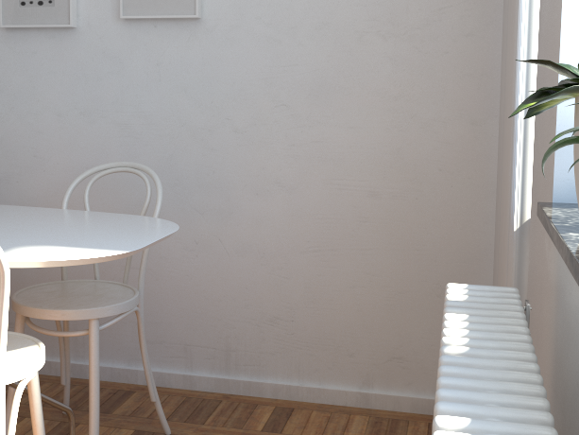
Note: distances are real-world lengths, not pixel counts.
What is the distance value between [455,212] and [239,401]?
3.54ft

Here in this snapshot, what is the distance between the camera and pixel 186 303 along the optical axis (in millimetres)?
3288

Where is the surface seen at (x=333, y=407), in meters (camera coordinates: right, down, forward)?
(0.16, 0.71, 3.18)

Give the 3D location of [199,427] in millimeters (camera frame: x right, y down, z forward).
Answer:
(-315, 733, 2956)

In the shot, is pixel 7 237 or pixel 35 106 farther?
pixel 35 106

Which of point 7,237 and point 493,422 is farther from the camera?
point 7,237

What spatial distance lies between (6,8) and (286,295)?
157cm

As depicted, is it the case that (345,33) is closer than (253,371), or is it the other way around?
(345,33)

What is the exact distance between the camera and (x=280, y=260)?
318cm

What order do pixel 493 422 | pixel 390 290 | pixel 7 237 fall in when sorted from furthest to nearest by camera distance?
1. pixel 390 290
2. pixel 7 237
3. pixel 493 422

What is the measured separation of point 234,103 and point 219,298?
0.75 meters

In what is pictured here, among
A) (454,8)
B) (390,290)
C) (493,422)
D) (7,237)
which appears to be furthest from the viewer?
(390,290)

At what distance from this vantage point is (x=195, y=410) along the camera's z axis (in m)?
3.11

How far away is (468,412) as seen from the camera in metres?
1.08

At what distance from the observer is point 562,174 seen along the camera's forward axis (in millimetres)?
1882

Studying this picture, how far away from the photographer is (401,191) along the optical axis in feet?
10.0

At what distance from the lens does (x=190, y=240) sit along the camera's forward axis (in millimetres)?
3247

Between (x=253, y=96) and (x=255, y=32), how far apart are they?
0.24 m

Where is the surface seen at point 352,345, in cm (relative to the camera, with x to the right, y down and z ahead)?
(23, 48, 318)

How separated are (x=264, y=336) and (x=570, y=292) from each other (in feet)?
6.01

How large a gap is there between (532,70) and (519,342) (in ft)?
2.17

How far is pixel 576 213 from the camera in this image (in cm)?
173

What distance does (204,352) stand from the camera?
3.30 meters
